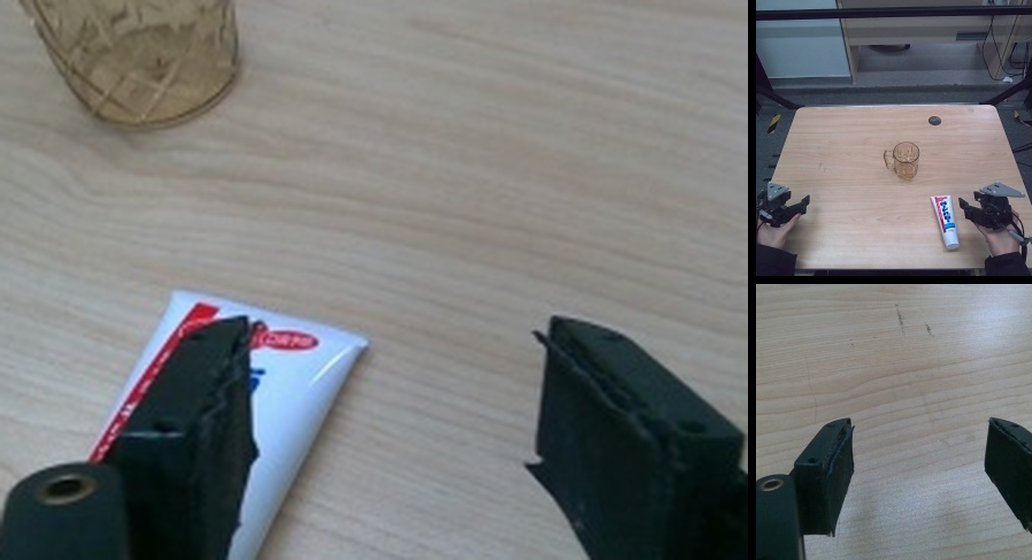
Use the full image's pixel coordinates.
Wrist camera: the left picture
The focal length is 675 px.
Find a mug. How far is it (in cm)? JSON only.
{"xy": [127, 29], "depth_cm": 23.5}
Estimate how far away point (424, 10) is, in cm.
29.3
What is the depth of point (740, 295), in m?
0.203
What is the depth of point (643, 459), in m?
0.073
